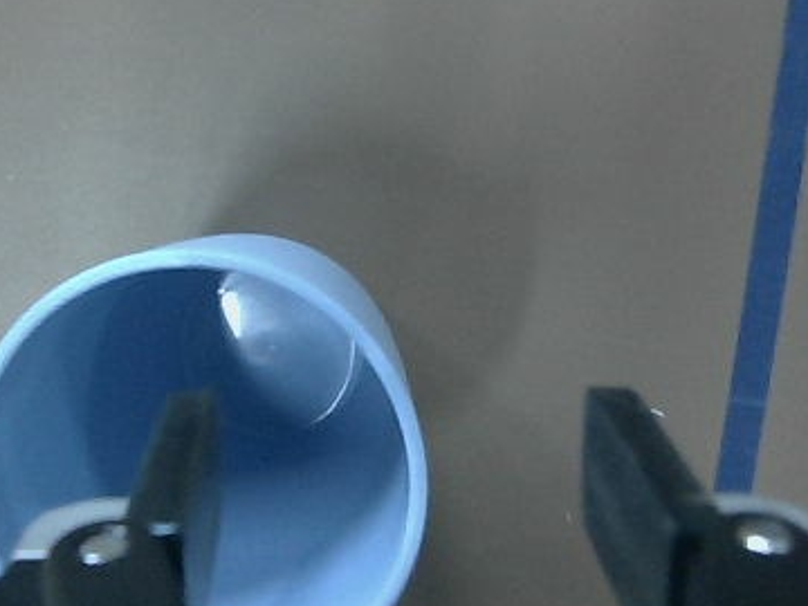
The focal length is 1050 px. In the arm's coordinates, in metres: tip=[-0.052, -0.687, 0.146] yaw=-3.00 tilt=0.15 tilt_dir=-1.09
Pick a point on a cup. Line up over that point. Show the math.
Cup: at (256, 319)
Where the gripper would land: (404, 413)
Error right in the picture ≈ -0.040 m
Error up in the picture ≈ -0.002 m
Picture right, in the arm's axes = (cos(yaw), sin(yaw)) = (cos(-3.00), sin(-3.00)) = (-0.990, -0.141)
Picture up, in the arm's axes = (-sin(yaw), cos(yaw)) = (0.141, -0.990)
Move = error right * picture right + error up * picture up = -0.040 * (-0.990, -0.141) + (-0.002) * (0.141, -0.990) = (0.039, 0.008) m
New position = tip + move = (-0.052, -0.687) + (0.039, 0.008) = (-0.013, -0.679) m
Distance to move = sqrt(0.039^2 + 0.008^2) = 0.040 m
Lined up to begin with (within 0.02 m)? 0.040 >= 0.02, so no
